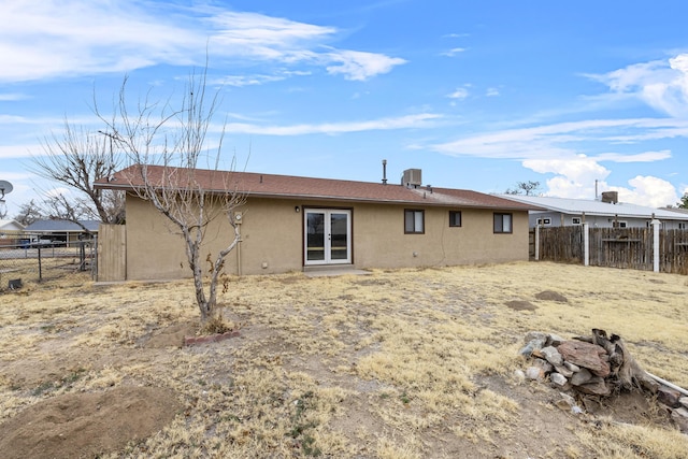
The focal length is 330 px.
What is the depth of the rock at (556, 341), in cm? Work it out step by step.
Opposite edges: (546, 336), (566, 339)
Actual span: about 22.2 cm
Apparent span = sqrt((566 - 546)^2 + (339 - 336)^2) = 20 px
Distance from the camera = focal length * actual span / apparent span = 330 * 22.2 / 20 = 366.3 cm
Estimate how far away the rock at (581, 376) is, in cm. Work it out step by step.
Opposite edges: (570, 383), (590, 372)
Actual span: about 21.7 cm
Apparent span = sqrt((590 - 570)^2 + (383 - 372)^2) = 23 px
Distance from the camera = focal length * actual span / apparent span = 330 * 21.7 / 23 = 311.3 cm
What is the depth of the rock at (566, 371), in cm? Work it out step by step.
Opposite edges: (553, 366), (580, 370)
Actual span: about 26.5 cm
Apparent span = sqrt((580 - 553)^2 + (370 - 366)^2) = 27 px
Distance from the camera = focal length * actual span / apparent span = 330 * 26.5 / 27 = 323.9 cm
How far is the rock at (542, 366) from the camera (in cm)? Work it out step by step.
Opposite edges: (533, 359), (551, 372)
Actual span: about 22.7 cm
Apparent span = sqrt((551 - 533)^2 + (372 - 359)^2) = 22 px
Distance from the camera = focal length * actual span / apparent span = 330 * 22.7 / 22 = 340.5 cm
